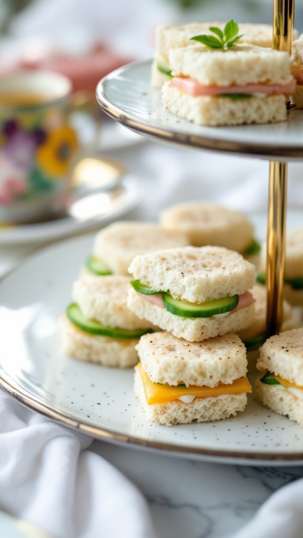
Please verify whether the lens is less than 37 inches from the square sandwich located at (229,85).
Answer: yes
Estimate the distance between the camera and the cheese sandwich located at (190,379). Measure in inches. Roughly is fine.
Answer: Approximately 17 inches.
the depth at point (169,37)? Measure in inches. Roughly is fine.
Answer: 18 inches from the camera.
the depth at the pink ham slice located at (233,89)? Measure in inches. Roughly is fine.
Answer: The depth is 16 inches.
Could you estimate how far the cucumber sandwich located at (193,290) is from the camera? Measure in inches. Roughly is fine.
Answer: Approximately 17 inches.
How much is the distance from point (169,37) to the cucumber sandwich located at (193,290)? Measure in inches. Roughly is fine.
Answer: Best guess: 4 inches.
